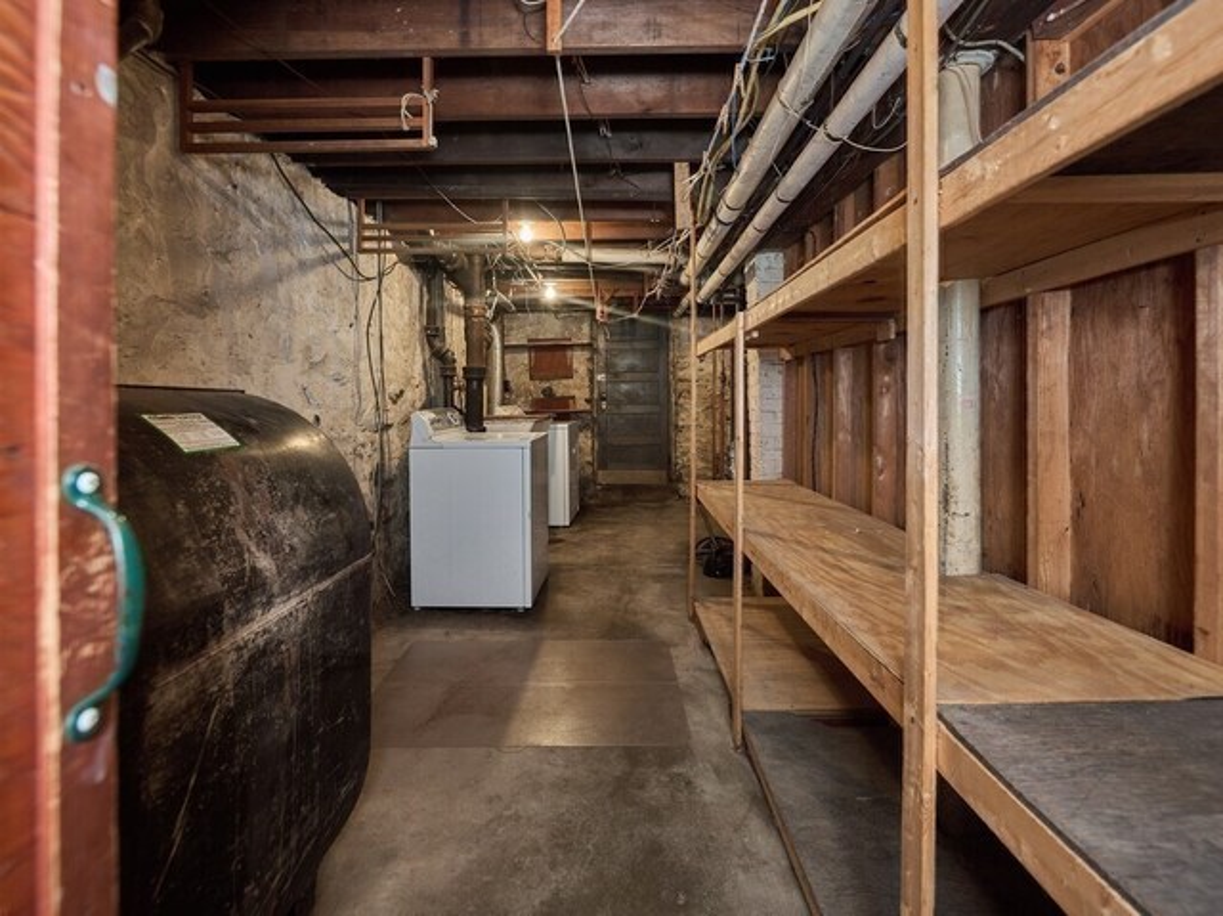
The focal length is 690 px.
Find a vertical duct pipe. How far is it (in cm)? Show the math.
Position in the image: (958, 339)
Edge pixels: (958, 56), (958, 572)
Size in pixels = 572 - 56 = 516 px
Real size ≈ 125.8 cm
Distance from the camera = focal length · real size / size in pixels = 690 · 125.8 / 516 = 168.2 cm
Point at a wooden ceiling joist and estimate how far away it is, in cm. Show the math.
Position in the image: (478, 92)
Edge pixels: (209, 92), (771, 92)
Size in pixels = 771 - 209 = 562 px
Real size ≈ 205.6 cm
Distance from the camera = focal length · real size / size in pixels = 690 · 205.6 / 562 = 252.4 cm
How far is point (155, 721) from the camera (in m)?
1.205
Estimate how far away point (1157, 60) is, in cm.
87.7
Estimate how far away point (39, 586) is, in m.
0.814
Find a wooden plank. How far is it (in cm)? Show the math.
Position in the image: (740, 526)
Edge pixels: (736, 744), (740, 312)
Size in pixels = √((740 - 736)² + (744 - 312)²) = 432 px
Real size ≈ 146.0 cm
Distance from the camera = focal length · real size / size in pixels = 690 · 146.0 / 432 = 233.2 cm
